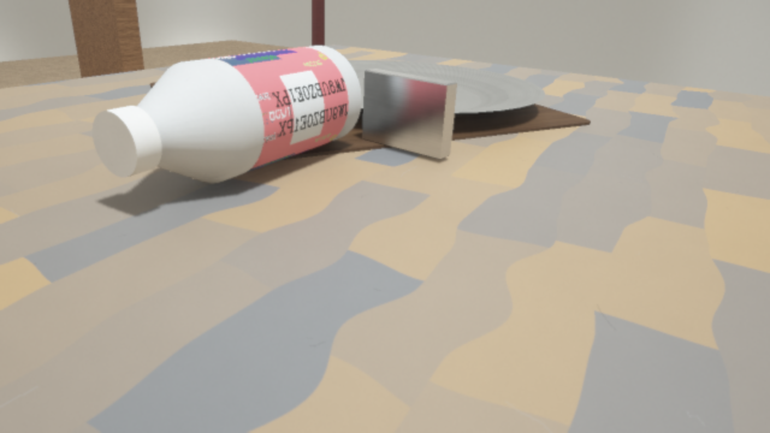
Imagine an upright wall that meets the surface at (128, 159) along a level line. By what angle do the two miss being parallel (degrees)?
0 deg
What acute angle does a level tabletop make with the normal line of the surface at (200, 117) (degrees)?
22 deg
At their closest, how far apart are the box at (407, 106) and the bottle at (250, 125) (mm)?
17 mm
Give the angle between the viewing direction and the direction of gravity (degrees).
66 deg
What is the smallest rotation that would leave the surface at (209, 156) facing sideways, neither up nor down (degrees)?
21 deg
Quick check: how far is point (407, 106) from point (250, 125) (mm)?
118 mm
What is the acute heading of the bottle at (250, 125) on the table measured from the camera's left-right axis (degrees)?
60 deg
